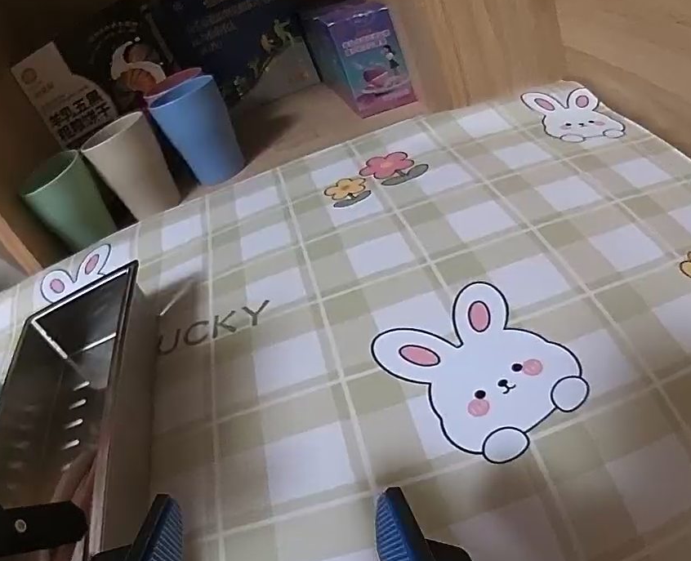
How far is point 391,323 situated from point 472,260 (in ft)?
0.201

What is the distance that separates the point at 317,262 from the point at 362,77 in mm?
281

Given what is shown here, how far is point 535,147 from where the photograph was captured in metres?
0.351

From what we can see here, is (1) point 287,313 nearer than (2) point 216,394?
No

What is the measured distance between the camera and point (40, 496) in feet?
0.729

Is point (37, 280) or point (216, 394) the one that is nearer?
point (216, 394)

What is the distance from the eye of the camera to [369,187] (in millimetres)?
364

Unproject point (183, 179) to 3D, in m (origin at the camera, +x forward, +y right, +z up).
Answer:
(0.520, -0.170, 0.114)

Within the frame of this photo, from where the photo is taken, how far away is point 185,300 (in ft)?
1.048

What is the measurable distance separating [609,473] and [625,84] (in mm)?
333

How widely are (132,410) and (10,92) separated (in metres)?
0.465

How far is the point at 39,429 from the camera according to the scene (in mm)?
252

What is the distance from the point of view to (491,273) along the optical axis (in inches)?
10.27

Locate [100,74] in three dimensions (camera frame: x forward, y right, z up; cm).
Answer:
(51.7, -27.4, 26.0)

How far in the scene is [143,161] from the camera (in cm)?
45.7

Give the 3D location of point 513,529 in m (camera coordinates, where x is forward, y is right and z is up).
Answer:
(0.157, 0.063, -0.084)

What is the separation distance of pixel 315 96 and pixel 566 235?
445mm

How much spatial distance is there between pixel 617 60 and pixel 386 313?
30.7 cm

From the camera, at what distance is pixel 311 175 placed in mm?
403

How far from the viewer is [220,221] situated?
1.275 feet

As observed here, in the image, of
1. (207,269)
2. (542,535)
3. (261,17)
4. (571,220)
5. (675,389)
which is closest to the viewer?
(542,535)

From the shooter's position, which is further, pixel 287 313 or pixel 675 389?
pixel 287 313

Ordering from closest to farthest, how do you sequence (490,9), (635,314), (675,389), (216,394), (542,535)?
(542,535)
(675,389)
(635,314)
(216,394)
(490,9)
